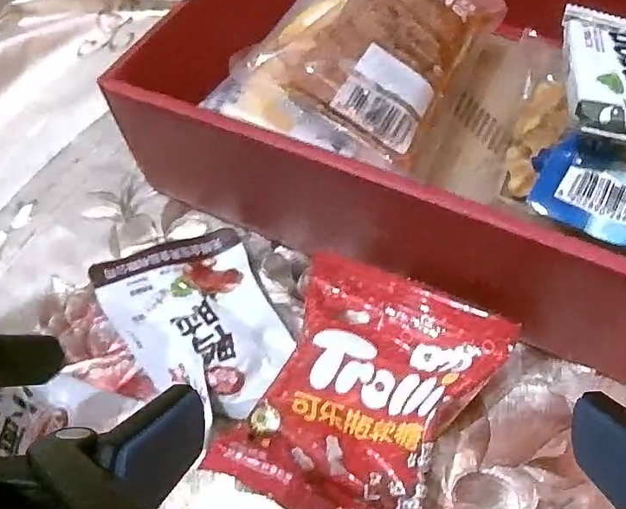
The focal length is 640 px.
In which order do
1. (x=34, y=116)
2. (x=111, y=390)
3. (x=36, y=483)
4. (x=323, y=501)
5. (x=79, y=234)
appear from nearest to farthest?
1. (x=36, y=483)
2. (x=323, y=501)
3. (x=111, y=390)
4. (x=79, y=234)
5. (x=34, y=116)

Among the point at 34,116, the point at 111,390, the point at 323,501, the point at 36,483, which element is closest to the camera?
the point at 36,483

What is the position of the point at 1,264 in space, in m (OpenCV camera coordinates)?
(-0.156, 0.005, 0.295)

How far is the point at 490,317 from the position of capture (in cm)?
21.8

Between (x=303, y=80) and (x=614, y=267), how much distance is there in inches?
5.51

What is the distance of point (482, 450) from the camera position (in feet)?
0.706

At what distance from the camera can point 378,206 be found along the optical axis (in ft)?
0.687

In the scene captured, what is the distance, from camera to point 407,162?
25.4cm

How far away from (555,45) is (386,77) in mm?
116

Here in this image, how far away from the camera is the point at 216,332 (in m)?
0.238

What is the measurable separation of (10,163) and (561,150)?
28.3 centimetres

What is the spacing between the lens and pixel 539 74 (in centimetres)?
29.3

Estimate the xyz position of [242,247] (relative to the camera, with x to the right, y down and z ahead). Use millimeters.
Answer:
(-30, -3, 273)

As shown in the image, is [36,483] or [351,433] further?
[351,433]

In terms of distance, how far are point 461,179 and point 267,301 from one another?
0.328 feet

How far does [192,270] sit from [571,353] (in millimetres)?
151

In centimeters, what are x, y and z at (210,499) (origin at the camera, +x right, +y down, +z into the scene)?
(-3.9, 8.8, 22.1)

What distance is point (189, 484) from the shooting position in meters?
0.225

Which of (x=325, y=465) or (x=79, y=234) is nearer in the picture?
(x=325, y=465)

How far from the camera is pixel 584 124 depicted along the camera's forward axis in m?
0.209

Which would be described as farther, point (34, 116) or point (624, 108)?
point (34, 116)

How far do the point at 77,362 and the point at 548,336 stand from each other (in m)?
0.189

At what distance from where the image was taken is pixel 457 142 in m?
0.289
